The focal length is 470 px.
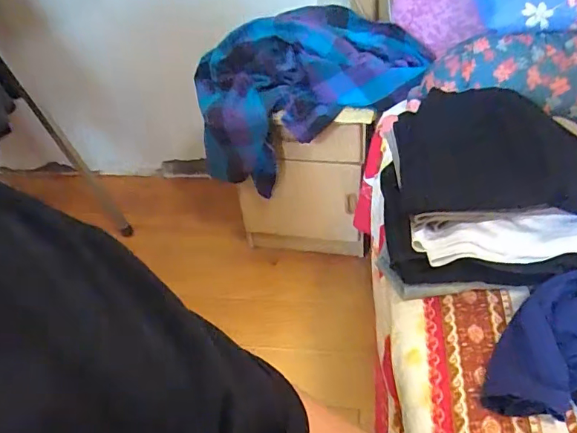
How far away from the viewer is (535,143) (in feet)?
2.677

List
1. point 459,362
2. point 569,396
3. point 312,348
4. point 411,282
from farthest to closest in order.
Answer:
point 312,348 > point 411,282 > point 459,362 > point 569,396

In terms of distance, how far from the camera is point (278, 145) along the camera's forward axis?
3.821ft

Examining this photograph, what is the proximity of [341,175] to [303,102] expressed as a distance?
217 millimetres

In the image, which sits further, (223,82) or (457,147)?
(223,82)

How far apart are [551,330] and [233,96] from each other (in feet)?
2.755

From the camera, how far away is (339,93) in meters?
1.077

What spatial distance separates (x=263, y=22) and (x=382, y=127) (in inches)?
13.64

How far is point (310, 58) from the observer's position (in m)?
1.085

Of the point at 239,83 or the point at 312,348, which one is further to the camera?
the point at 312,348

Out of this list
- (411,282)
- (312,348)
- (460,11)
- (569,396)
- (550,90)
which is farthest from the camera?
(312,348)

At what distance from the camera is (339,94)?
107.7 centimetres

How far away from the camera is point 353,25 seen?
1.065m

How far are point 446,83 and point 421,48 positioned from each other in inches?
8.21

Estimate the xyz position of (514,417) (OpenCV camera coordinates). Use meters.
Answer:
(0.265, 0.235, 0.533)

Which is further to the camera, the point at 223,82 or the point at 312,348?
the point at 312,348

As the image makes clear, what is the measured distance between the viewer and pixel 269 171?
3.962 ft

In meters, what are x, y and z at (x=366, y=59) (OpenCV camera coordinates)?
(0.180, -0.358, 1.083)

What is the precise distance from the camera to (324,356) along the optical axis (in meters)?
1.268

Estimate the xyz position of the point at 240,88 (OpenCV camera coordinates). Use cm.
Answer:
(-11.0, -30.1, 113.2)

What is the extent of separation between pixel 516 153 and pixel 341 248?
2.111 feet

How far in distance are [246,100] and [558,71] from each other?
2.146 ft

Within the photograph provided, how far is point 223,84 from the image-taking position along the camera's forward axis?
3.789 feet
